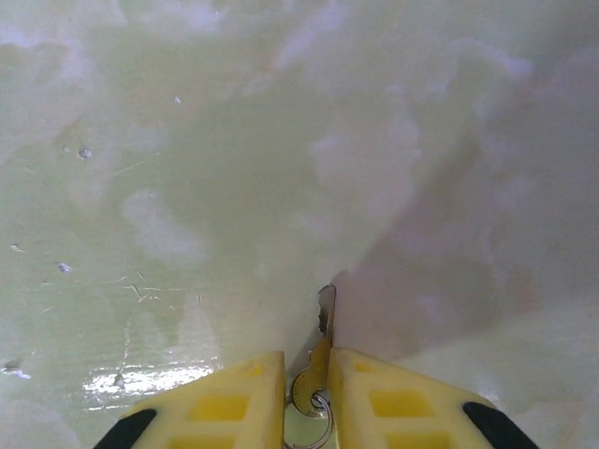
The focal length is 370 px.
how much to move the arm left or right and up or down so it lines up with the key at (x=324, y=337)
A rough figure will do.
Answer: 4 mm to the right / 5 mm up
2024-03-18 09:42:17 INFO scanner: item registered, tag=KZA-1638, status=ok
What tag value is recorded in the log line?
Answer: KZA-1638
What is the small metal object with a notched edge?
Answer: A key
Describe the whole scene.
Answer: Two yellow gripper fingers with dark parts at their outer sides reach in from the bottom edge, with a key and its metal ring between them. Behind them is a shiny green and pinkish surface with chips and scratches, mostly on the left. A shadow falls across the right side, and a bright reflection shows at the lower left.
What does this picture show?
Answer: A yellow two-fingered gripper holds a small metal key on a ring above a glossy, marbled pale green surface.
